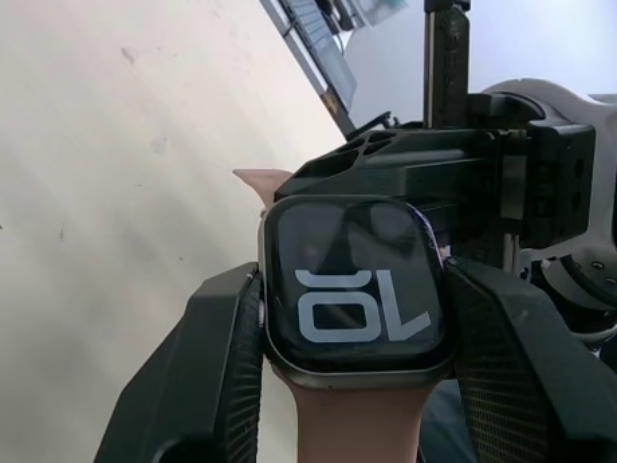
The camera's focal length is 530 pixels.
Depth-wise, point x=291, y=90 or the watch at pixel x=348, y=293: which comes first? The watch at pixel x=348, y=293.
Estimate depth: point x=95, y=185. 211 mm.
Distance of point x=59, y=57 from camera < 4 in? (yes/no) No.
